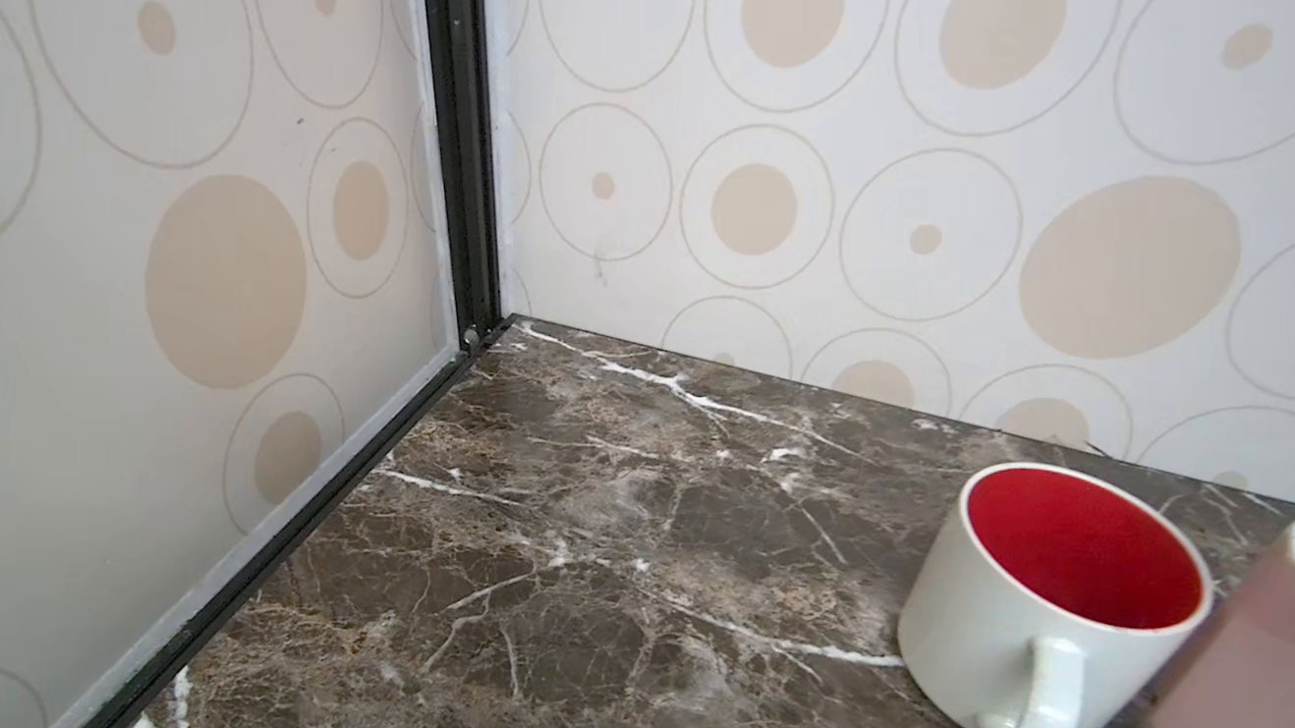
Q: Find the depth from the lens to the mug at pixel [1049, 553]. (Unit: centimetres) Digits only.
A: 29.1
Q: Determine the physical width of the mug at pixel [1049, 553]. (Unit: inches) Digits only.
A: 4.4
